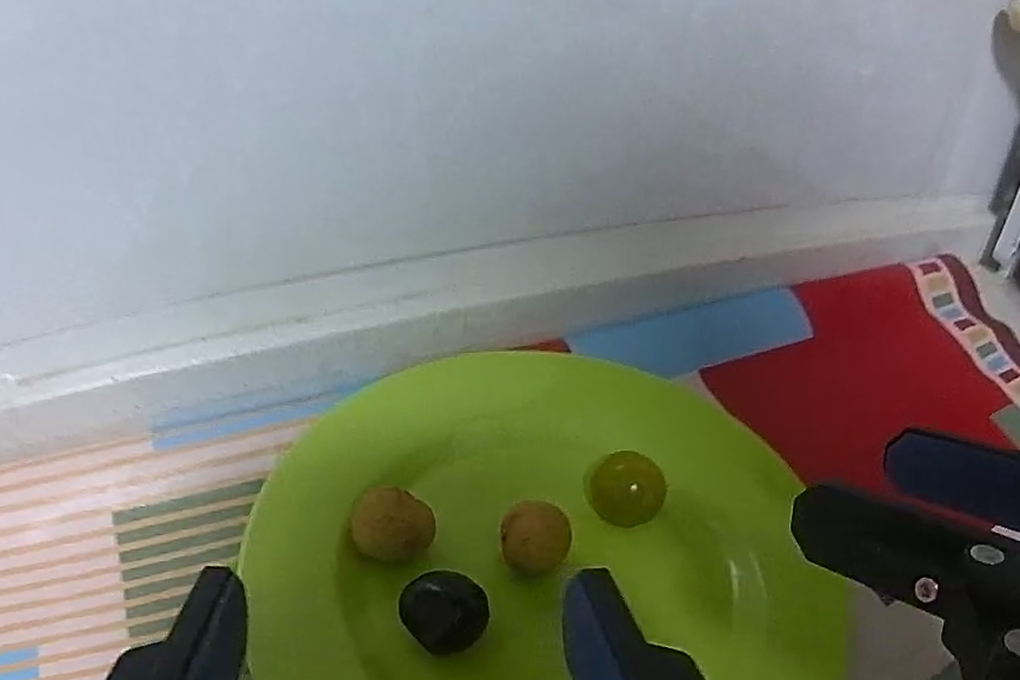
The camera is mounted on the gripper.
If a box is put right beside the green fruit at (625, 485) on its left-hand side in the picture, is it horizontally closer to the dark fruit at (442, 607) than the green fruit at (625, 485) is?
yes
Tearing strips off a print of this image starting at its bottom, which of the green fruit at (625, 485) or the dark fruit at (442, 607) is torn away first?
the dark fruit
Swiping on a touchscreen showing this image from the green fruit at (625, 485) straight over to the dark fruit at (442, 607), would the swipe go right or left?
left
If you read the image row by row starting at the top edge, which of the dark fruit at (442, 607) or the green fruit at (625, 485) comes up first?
the green fruit
